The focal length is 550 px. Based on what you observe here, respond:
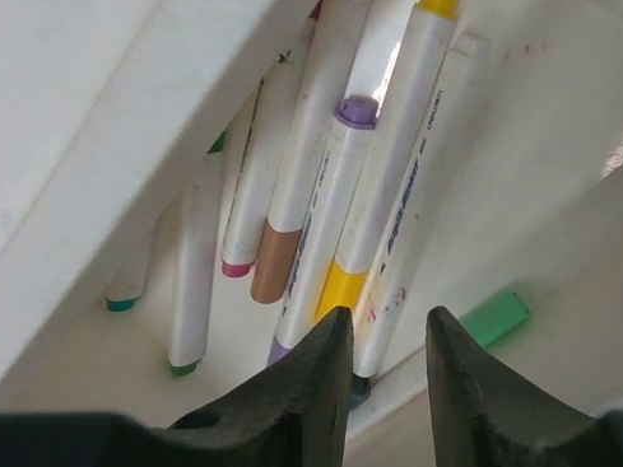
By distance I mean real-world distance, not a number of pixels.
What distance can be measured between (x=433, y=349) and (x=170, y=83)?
76 millimetres

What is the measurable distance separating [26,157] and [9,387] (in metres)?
0.06

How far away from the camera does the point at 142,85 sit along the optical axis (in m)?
0.11

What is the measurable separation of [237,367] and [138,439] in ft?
0.67

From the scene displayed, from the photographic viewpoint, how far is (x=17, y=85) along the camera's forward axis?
130 millimetres

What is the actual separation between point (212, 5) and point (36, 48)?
0.05 metres

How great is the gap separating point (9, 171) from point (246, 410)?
0.286 ft

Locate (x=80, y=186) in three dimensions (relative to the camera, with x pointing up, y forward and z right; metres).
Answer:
(0.009, 0.117, -0.045)

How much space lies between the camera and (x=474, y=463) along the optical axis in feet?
0.19

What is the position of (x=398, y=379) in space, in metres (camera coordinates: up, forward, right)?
(-0.056, 0.205, 0.033)

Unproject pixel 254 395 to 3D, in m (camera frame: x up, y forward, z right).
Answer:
(-0.025, 0.087, -0.009)

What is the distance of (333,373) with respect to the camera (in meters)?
0.10

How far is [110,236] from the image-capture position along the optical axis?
0.12 m

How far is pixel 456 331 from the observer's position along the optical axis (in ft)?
0.38

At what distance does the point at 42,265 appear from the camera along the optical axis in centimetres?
12.7

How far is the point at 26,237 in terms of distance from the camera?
0.13 meters

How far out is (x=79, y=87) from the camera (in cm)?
12.4
